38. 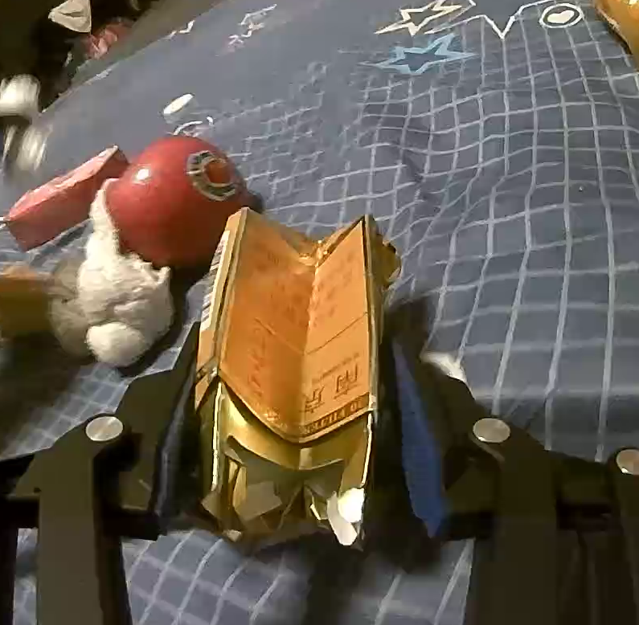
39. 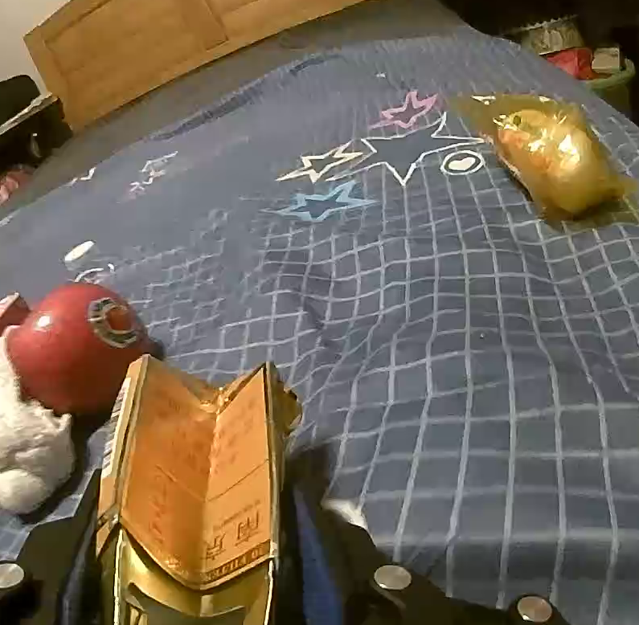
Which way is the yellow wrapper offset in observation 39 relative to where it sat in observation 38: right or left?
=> left
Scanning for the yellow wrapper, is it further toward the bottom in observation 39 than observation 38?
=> yes
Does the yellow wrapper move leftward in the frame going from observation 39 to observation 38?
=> no
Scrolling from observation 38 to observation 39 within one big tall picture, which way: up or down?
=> up
